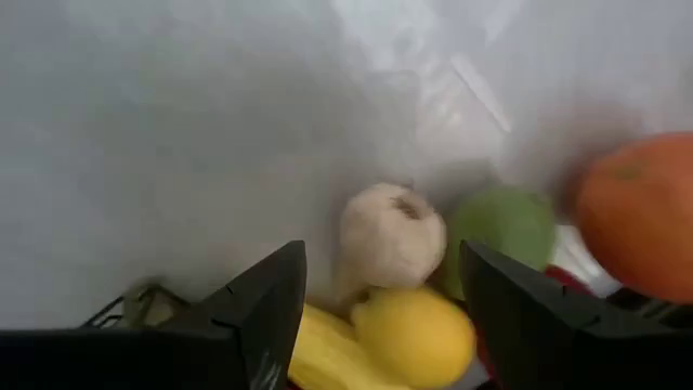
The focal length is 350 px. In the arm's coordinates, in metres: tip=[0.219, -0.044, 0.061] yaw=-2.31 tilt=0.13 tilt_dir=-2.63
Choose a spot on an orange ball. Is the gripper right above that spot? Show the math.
Orange ball: at (636, 215)
Spot straight below the gripper: (362, 198)
Error right in the image ≈ 0.119 m
Error up in the image ≈ -0.008 m
Image right, in the arm's axes = (cos(yaw), sin(yaw)) = (cos(-2.31), sin(-2.31)) = (-0.674, -0.739)
Image up, in the arm's axes = (-sin(yaw), cos(yaw)) = (0.739, -0.674)
Move = error right × image right + error up × image up = 0.119 × (-0.674, -0.739) + (-0.008) × (0.739, -0.674) = (-0.086, -0.083) m
New position = tip + move = (0.219, -0.044) + (-0.086, -0.083) = (0.133, -0.127) m
Length of the move = √((-0.086)² + (-0.083)²) = 0.120 m
Lined up (within 0.02 m)? 0.120 ≥ 0.02, so no
